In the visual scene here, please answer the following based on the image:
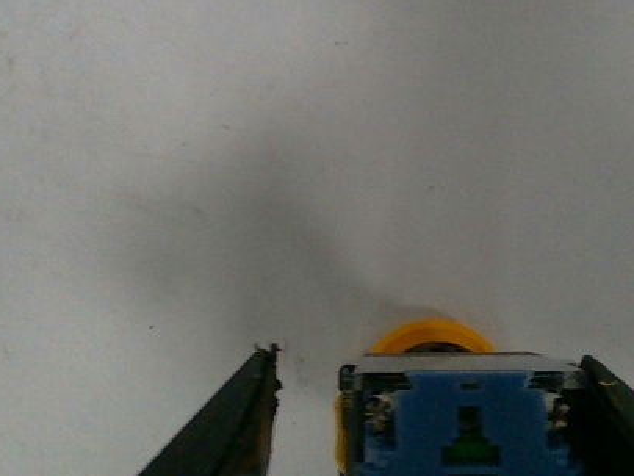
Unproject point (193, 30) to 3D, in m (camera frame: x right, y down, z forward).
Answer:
(-0.034, -0.057, 0.172)

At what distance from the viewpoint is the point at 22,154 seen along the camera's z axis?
17.2 cm

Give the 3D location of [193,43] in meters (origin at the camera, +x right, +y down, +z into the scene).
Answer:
(-0.034, -0.053, 0.171)

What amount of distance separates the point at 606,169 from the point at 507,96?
0.105 ft

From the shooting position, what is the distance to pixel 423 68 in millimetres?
165

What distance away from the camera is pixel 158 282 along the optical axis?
6.47 inches

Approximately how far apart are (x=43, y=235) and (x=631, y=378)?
0.155 metres

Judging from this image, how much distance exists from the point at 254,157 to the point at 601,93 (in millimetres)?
94

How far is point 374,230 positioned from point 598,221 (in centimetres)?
5.8

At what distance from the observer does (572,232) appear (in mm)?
156

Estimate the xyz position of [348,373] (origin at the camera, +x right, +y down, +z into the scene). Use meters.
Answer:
(0.005, 0.020, 0.093)

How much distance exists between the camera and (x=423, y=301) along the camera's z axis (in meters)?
0.158

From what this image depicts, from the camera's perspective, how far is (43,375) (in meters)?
0.165

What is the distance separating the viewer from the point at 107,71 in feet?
0.566

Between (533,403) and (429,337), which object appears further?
(429,337)

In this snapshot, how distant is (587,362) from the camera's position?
0.318ft

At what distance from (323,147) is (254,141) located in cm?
1.8

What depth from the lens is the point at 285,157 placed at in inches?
6.50

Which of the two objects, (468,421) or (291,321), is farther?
(291,321)

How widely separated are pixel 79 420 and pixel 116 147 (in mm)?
71
